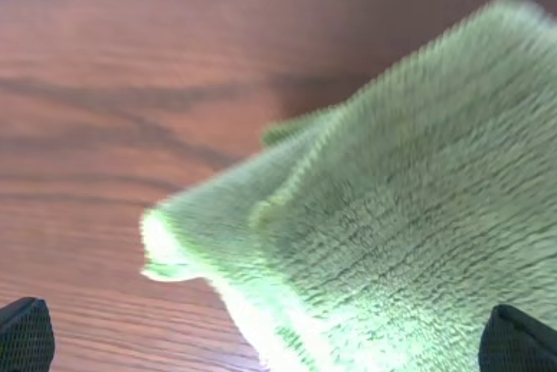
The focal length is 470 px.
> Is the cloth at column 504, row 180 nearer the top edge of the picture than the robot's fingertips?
yes
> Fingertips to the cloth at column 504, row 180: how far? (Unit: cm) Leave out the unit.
8.9
